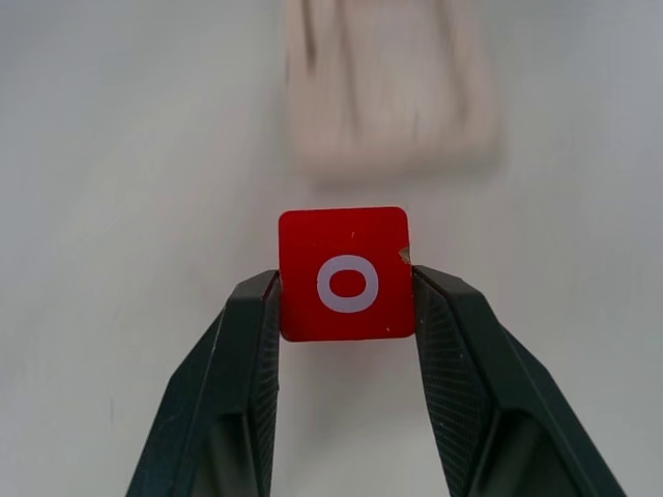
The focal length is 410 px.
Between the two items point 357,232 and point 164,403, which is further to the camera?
point 357,232

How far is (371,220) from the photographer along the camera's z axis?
0.100 m

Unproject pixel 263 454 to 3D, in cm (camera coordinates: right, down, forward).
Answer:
(-1.1, 3.5, 6.9)

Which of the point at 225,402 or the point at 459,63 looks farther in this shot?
the point at 459,63

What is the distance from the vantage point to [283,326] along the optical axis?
3.73 inches

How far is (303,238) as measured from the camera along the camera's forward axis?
0.324ft

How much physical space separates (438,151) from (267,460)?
9.9 cm

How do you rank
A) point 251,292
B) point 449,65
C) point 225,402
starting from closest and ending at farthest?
point 225,402 < point 251,292 < point 449,65

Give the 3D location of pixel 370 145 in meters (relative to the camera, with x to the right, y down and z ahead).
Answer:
(0.014, -0.032, 0.129)

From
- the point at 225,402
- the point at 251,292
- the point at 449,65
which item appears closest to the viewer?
the point at 225,402

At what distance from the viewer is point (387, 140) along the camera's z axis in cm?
12.8

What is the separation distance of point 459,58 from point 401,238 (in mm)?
73

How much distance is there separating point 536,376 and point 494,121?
92 millimetres

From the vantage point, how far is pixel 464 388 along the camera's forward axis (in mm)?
65

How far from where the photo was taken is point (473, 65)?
0.432ft

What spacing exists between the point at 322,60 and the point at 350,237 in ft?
0.229

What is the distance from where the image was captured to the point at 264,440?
70mm

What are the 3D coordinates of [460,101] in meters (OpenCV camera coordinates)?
(0.043, -0.047, 0.130)

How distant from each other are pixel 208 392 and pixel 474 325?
1.74 inches

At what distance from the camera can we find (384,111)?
13.0cm

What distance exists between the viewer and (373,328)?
0.307 feet

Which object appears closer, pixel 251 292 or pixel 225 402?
pixel 225 402
